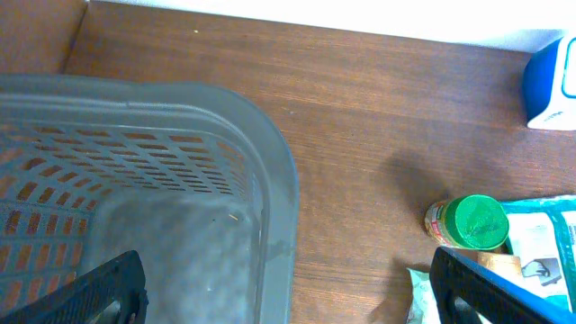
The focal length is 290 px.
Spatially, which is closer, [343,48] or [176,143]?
[176,143]

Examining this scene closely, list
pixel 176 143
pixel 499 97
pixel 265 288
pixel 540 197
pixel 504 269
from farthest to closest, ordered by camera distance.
pixel 499 97
pixel 540 197
pixel 504 269
pixel 176 143
pixel 265 288

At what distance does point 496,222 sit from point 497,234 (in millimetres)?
14

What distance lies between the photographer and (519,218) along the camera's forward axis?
423mm

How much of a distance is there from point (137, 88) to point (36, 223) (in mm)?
262

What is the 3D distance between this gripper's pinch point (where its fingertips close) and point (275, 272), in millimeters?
55

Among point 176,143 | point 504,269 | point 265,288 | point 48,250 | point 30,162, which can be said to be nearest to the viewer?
point 265,288

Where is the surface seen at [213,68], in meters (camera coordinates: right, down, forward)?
(-0.129, -0.160, 0.498)

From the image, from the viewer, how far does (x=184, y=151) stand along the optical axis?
0.785 feet

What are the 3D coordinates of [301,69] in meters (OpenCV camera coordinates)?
(0.022, -0.158, 0.498)

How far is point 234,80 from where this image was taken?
0.492m

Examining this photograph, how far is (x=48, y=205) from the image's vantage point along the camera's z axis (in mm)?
327

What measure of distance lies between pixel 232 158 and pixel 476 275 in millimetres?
192

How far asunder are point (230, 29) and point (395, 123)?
0.329 metres

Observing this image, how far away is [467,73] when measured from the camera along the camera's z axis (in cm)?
49.7

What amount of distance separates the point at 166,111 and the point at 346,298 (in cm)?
35.8

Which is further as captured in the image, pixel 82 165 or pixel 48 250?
pixel 48 250

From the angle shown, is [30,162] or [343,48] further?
[343,48]

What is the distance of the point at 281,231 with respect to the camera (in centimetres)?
15.2

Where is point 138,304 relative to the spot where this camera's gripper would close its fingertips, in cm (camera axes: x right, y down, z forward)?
(-4.9, 1.3, 0.0)

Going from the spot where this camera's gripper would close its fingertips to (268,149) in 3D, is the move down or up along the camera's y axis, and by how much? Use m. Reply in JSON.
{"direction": "up", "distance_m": 0.041}

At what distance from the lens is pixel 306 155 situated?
46.2 cm

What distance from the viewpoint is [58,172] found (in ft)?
1.030

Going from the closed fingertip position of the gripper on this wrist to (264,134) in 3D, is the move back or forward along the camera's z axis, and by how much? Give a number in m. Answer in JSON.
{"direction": "forward", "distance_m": 0.070}

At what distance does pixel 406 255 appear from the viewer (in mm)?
424

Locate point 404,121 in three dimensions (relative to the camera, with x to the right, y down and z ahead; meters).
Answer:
(0.188, -0.066, 0.476)

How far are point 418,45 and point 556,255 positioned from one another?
0.381 metres
